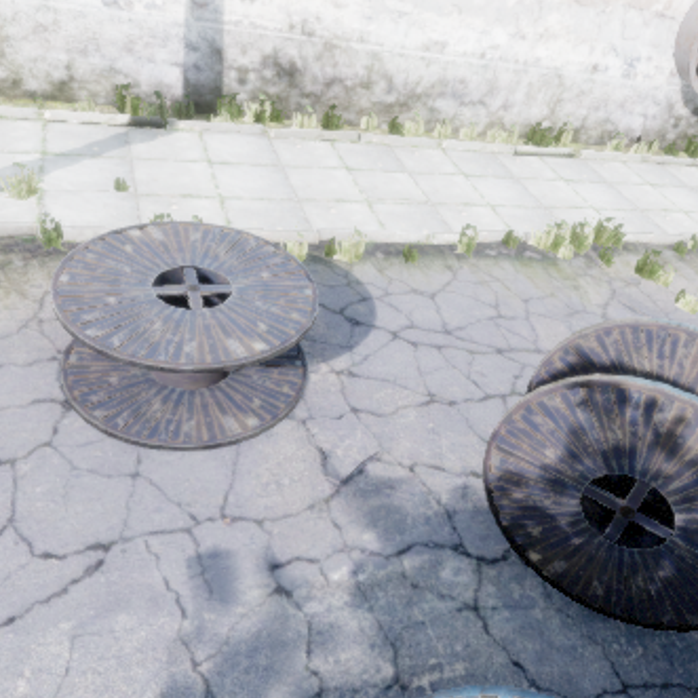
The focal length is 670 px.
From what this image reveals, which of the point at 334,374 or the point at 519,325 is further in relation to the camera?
the point at 519,325

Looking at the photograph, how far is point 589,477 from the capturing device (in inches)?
173

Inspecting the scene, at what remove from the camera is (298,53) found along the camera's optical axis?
10672 millimetres

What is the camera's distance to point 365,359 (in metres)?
6.86

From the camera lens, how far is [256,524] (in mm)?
5190

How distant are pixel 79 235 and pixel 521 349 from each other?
494 cm

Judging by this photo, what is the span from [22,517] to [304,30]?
8.30 meters

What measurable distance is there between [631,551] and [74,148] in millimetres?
8312

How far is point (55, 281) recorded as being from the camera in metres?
5.63

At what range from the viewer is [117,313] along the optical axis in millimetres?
5455

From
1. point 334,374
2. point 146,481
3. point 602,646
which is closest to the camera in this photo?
point 602,646

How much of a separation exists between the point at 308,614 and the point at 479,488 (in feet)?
6.10

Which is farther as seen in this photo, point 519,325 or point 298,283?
point 519,325

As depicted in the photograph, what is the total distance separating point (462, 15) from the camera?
10.9m

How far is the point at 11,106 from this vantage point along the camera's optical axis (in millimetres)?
9934

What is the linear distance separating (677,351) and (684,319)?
4562mm

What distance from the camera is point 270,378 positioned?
6387 millimetres

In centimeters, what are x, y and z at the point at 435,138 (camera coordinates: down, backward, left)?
(-379, -1194, -160)

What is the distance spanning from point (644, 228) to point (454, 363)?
18.2 feet

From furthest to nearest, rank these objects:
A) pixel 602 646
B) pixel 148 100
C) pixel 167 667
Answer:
pixel 148 100
pixel 602 646
pixel 167 667

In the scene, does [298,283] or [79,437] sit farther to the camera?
[298,283]

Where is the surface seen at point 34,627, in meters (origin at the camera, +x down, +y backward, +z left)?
(1.69, -4.42, 1.87)

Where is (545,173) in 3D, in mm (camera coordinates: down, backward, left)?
(-3114, -11574, -3514)
